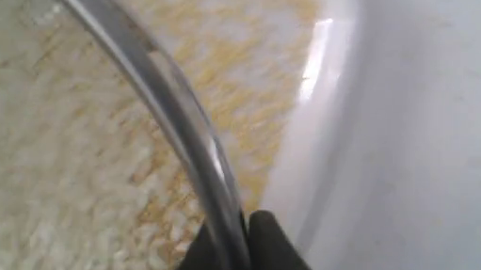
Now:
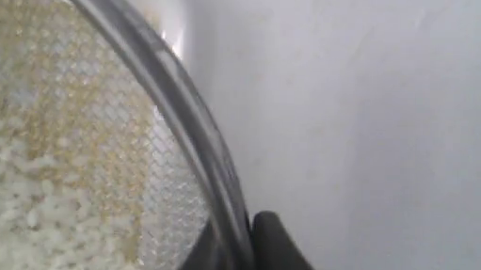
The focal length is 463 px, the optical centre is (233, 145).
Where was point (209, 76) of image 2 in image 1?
[357, 52]
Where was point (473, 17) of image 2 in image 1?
out of view
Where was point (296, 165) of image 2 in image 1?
[431, 174]
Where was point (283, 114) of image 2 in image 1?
[431, 113]
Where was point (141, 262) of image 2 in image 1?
hidden
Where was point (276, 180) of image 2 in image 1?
[402, 185]
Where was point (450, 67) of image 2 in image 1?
out of view
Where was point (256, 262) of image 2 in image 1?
on the gripper
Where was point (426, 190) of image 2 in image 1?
out of view
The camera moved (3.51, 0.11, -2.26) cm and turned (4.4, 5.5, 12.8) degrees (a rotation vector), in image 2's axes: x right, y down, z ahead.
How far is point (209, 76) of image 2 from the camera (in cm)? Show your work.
In image 1: (357, 52)
Lens distortion: small
Without the rotation = (357, 52) rotated by (-4.4, -5.5, -12.8) degrees = (291, 70)
Disparity in x = 291 − 209 = 82 px
Pixels from centre = 291 − 233 = 58 px
Depth = (focal length × move right − pixels from centre × move ahead) ÷ disparity = (463 × 3.51 − 58 × (-2.26)) ÷ 82 = (1625.13 − (-131.08)) ÷ 82 = 1756.21 ÷ 82 = 21.4 cm
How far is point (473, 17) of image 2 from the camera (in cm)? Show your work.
In image 1: out of view, so can't triangulate
Depth ≈ 21.9 cm
